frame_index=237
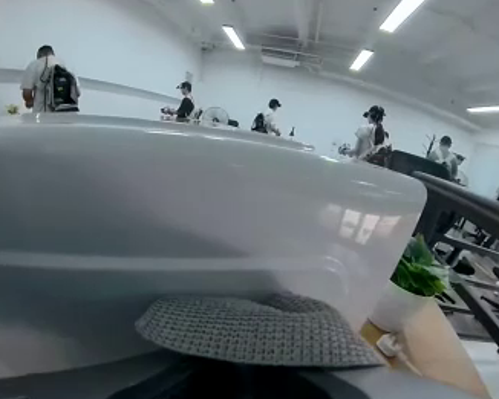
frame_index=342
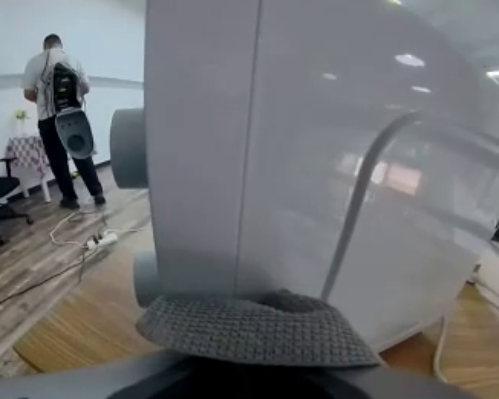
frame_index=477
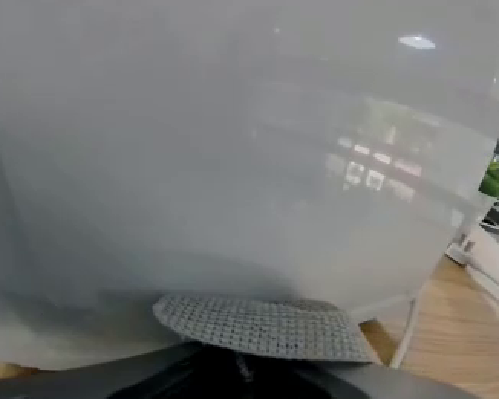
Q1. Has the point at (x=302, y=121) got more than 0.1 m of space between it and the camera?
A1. No.

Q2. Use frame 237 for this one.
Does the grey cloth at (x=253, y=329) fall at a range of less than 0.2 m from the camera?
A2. Yes.

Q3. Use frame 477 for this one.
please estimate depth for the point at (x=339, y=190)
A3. 0.08 m.

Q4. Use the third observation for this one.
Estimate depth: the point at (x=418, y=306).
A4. 0.16 m.

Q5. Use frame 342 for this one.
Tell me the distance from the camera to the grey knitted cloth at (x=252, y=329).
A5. 0.08 m.

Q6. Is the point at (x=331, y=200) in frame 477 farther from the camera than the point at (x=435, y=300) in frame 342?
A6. No.

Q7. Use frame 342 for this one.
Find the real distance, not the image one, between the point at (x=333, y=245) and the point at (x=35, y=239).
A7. 2.34 m.

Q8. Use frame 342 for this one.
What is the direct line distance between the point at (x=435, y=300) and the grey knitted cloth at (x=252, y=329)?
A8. 0.21 m.

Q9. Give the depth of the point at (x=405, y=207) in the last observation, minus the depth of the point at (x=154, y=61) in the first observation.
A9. -3.89 m.

